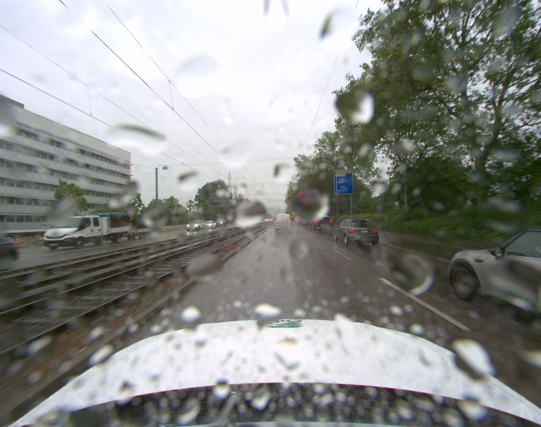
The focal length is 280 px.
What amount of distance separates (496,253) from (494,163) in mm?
12043

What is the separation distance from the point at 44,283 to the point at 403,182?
2374cm

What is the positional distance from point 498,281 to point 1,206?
71830mm

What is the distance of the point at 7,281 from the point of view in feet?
26.0

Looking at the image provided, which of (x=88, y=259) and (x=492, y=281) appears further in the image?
(x=88, y=259)

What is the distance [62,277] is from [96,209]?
6094cm

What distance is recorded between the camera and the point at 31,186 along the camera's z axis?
5837 centimetres

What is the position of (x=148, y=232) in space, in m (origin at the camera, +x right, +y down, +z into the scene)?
(-12.23, 1.96, 27.99)

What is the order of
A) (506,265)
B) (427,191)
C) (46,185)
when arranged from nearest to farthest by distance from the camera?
(506,265), (427,191), (46,185)

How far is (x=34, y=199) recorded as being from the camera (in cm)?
5814

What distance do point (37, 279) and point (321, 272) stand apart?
866cm

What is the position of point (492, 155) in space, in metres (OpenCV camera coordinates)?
(10.71, -2.76, 13.14)

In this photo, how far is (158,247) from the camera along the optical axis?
17.2m

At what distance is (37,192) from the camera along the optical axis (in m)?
59.5

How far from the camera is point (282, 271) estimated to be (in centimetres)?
747

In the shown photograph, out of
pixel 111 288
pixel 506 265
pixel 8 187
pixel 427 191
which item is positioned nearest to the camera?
pixel 506 265

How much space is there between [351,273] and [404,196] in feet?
73.7

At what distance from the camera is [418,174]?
22546mm

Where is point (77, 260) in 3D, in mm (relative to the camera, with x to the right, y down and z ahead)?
(-8428, 2041, 12279)

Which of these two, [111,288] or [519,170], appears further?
[519,170]

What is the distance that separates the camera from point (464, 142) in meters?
20.1

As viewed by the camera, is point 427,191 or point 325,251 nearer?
point 325,251

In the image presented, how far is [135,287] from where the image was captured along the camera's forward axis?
702cm
